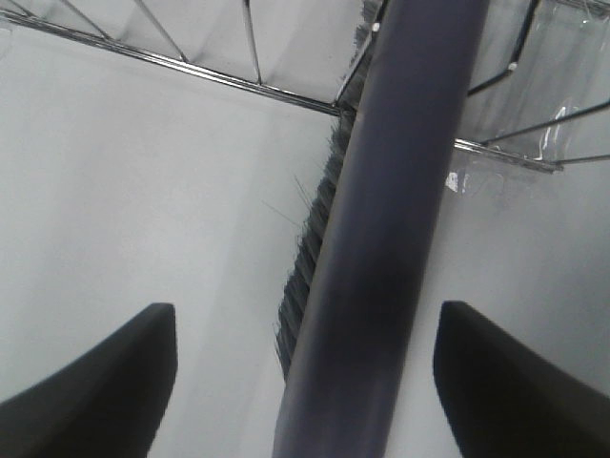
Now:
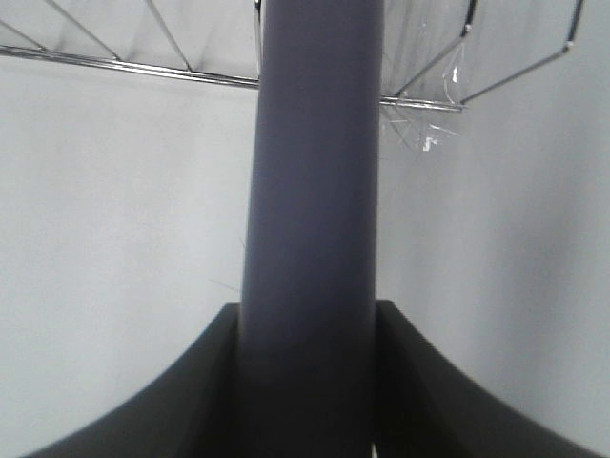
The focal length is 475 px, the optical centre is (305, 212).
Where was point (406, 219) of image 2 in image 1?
[469, 283]
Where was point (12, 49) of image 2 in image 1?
[74, 32]
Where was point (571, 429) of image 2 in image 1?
out of view
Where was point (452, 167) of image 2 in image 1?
[531, 233]
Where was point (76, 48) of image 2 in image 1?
[141, 41]
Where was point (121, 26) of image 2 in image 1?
[193, 24]
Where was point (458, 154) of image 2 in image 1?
[541, 219]
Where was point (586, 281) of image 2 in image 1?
out of view
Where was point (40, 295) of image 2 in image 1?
[58, 298]
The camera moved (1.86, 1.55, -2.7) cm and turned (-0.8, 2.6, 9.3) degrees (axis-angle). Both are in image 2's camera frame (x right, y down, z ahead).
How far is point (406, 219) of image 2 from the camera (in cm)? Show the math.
In image 1: (469, 283)
Lens distortion: small
Corrected for the turn = (469, 283) rotated by (0.8, -2.6, -9.3) degrees = (454, 250)
Disparity in x = 454 - 406 = 48 px
Pixels from centre = 454 - 305 = 149 px
Depth = (focal length * move right - pixels from centre * move ahead) / disparity = (475 * 1.86 - 149 * (-2.7)) / 48 = (883.5 - (-402.3)) / 48 = 1285.8 / 48 = 26.8 cm
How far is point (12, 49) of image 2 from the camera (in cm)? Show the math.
In image 1: (74, 32)
Lens distortion: small
Corrected for the turn = (74, 32) rotated by (0.8, -2.6, -9.3) degrees = (18, 63)
Disparity in y = 63 - 49 = 14 px
Pixels from centre = 63 - 212 = -149 px
Depth = (focal length * move down - pixels from centre * move ahead) / disparity = (475 * 1.55 - (-149) * (-2.7)) / 14 = (736.25 - 402.3) / 14 = 333.95 / 14 = 23.9 cm
